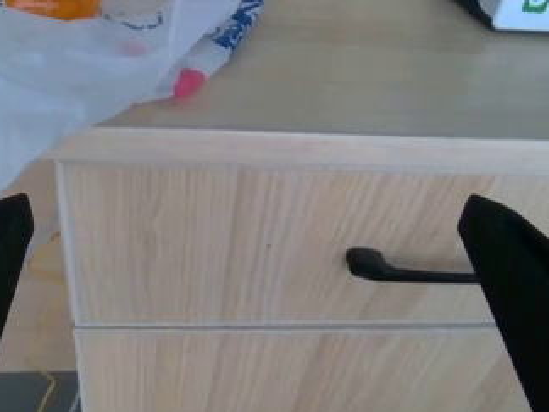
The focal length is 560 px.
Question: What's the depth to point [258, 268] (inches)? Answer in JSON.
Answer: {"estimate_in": 12.9}

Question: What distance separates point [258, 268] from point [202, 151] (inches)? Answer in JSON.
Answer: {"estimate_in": 3.7}

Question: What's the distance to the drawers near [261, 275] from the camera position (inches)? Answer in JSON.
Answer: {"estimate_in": 13.1}

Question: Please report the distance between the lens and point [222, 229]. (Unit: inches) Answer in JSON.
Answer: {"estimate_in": 11.9}

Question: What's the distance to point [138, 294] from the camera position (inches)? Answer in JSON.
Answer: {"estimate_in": 12.8}

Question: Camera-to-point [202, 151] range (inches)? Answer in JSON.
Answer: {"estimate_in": 10.4}

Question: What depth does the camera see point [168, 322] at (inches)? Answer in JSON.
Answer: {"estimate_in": 13.7}

